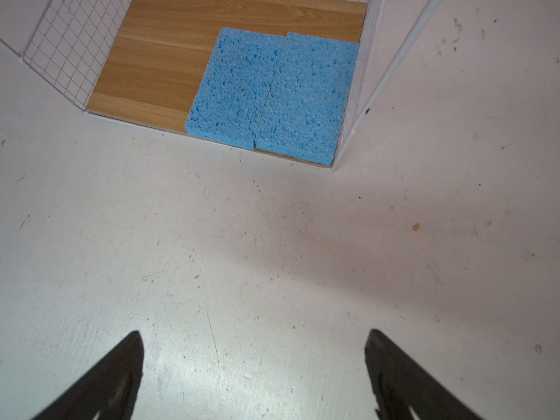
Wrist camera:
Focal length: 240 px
[request] Please tell me the depth of the blue sponges near (233, 86) as seen from the camera. In centimetres, please. Leave out the unit.
[reply] 24.1
[request] Please tell me the depth of the surface at (414, 217) as seen from the camera. In centimetres, please. Leave out the unit.
[reply] 24.6
[request] Please tell me the depth of the surface at (296, 225) as seen from the camera. In centimetres, please. Leave out the unit.
[reply] 24.1
[request] Please tell me the depth of the surface at (19, 208) as seen from the camera. In centimetres, please. Leave out the unit.
[reply] 23.8
[request] Please tell me the depth of the surface at (344, 115) as seen from the camera. In centimetres, please. Leave out the unit.
[reply] 23.8
[request] Please tell me the depth of the surface at (140, 83) as seen from the camera. In centimetres, please. Leave out the unit.
[reply] 25.8
